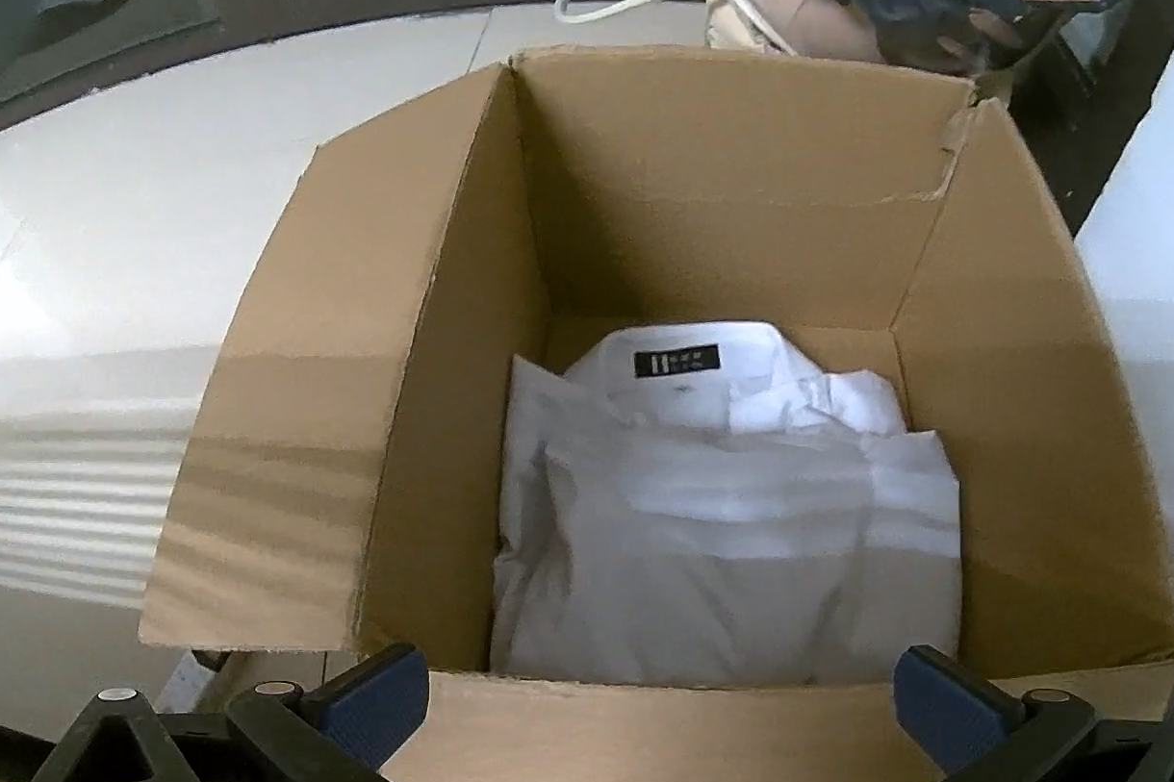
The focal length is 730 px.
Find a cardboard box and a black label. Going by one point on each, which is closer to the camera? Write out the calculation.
Cardboard box: pixel (553, 201), depth ≈ 39.0 cm
Black label: pixel (692, 357), depth ≈ 44.3 cm
Depths: 39.0 < 44.3
Answer: cardboard box
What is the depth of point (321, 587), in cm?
18.6
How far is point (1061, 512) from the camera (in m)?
0.281
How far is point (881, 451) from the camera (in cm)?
39.4
